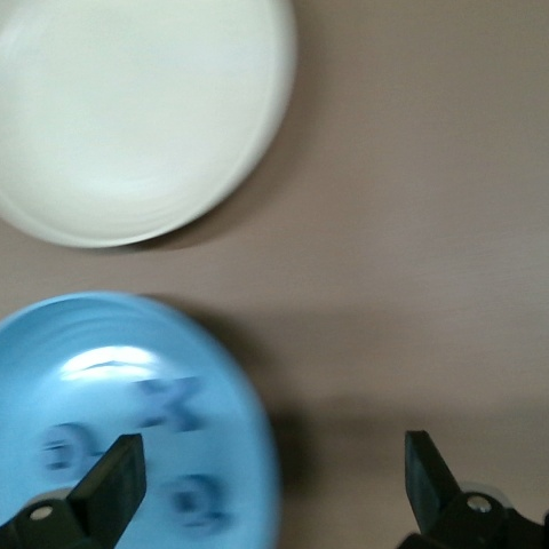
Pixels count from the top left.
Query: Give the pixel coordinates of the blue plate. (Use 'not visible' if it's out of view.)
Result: x=6, y=378
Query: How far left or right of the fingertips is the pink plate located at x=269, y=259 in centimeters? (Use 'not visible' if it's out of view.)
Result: not visible
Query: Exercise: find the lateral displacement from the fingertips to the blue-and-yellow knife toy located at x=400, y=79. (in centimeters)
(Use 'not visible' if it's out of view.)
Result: not visible
